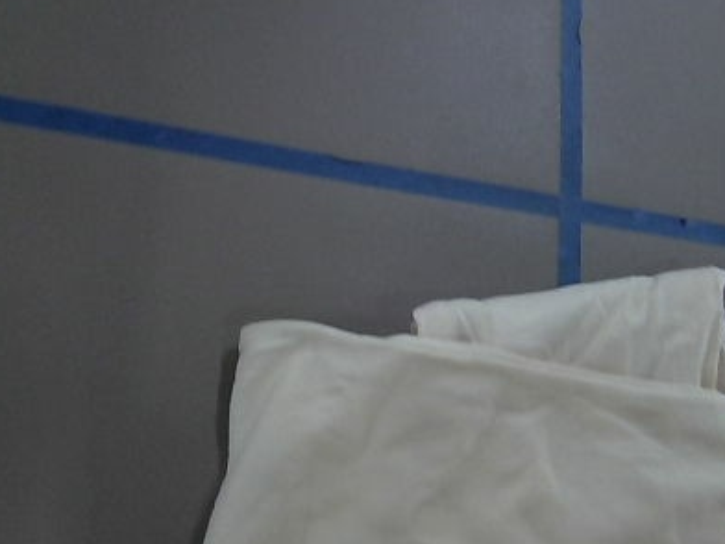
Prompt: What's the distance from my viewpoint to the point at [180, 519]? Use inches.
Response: It's 11.4 in away.

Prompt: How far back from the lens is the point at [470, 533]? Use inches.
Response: 11.5 in, roughly.

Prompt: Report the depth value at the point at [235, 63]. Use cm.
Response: That's 34.6 cm.

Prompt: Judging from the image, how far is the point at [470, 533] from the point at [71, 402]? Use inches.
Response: Roughly 5.7 in in a straight line.

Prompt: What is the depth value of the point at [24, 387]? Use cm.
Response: I'd say 29.4 cm.

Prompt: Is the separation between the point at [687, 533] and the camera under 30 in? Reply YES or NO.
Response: YES.

